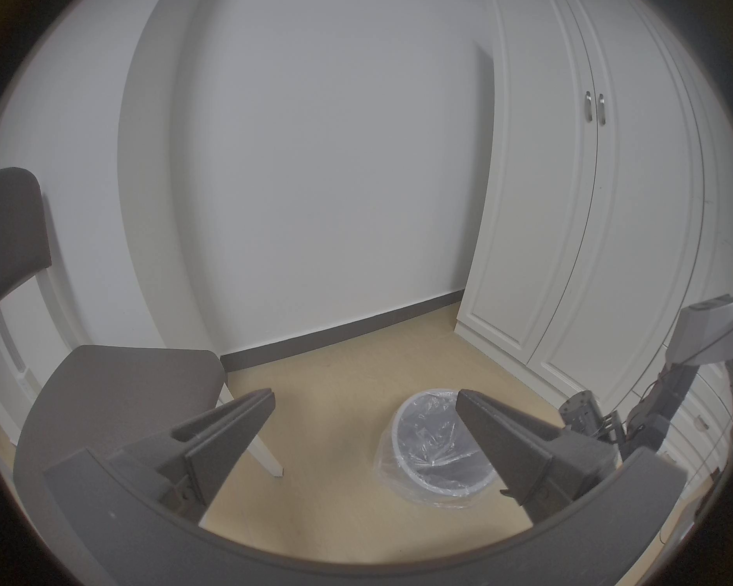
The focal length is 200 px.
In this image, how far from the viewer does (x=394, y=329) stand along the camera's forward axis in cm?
101.4

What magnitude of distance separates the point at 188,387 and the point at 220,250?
479mm

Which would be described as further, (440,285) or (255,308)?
(440,285)

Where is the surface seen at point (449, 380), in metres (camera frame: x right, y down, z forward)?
(0.332, 0.350, 0.730)

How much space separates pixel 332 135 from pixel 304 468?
975mm

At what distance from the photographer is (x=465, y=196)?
937 mm

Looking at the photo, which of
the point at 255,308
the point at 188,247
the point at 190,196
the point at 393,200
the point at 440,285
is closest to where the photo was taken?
the point at 190,196

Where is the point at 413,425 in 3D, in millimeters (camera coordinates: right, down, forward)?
(106, 294, 392)

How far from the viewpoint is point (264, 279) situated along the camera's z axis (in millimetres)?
620

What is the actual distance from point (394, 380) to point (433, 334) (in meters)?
0.38

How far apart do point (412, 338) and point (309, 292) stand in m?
0.55

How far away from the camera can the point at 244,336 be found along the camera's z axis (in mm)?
660

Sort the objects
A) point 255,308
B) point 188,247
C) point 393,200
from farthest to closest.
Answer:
point 393,200
point 255,308
point 188,247

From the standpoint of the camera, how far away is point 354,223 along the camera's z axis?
0.70 meters

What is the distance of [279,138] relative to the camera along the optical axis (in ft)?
1.51

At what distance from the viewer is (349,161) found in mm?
594

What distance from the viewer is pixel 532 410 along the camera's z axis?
0.56 metres

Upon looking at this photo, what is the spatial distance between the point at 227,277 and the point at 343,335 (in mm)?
537

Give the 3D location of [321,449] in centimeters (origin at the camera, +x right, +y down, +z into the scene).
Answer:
(-12.7, 44.7, 47.6)

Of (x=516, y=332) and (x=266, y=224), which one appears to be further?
(x=516, y=332)

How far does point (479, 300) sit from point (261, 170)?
0.96 meters

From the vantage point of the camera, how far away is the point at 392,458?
299 mm

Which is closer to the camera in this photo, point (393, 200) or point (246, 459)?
point (246, 459)
